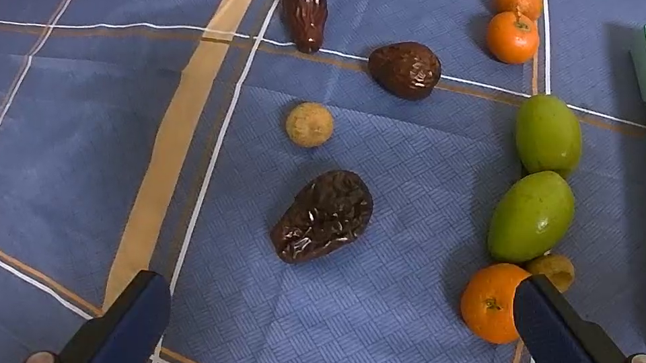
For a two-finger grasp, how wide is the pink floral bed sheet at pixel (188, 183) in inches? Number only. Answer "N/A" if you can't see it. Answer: N/A
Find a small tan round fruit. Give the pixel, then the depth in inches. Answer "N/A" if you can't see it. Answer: (309, 124), 8.9 inches
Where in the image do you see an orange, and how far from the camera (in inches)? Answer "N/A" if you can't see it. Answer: (490, 309), 6.6 inches
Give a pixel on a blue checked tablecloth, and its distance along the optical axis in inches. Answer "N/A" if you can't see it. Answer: (332, 353), 7.5 inches
